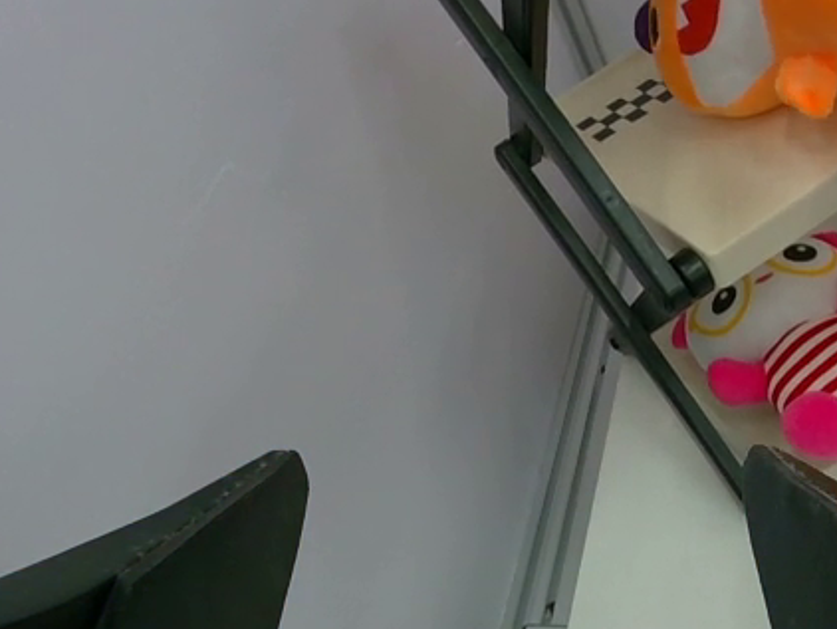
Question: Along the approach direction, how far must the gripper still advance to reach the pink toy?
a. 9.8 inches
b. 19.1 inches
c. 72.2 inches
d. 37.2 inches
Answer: a

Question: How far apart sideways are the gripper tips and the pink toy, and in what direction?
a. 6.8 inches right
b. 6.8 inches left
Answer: a

